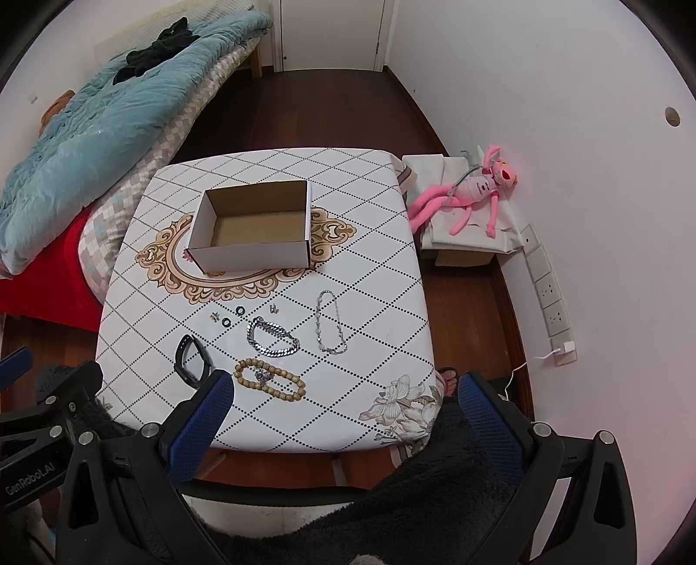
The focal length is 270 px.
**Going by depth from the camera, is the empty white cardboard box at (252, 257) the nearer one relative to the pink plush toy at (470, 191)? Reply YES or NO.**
YES

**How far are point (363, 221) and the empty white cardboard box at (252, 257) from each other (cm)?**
19.6 centimeters

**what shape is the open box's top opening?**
The box's opening is rectangular.

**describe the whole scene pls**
A bedroom seen from above a table with a white patterned cover, holding an open box, some bracelets or chains and a few small trinkets. A bed with blue bedding is on the left, and a pink plush toy sits by the wall with power outlets on the right. Two black gripper arms with blue pads show at the bottom.

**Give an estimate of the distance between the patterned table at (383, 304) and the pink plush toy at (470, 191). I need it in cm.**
63.9 centimeters

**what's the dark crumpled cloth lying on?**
It's lying on the light blue bedding on the bed.

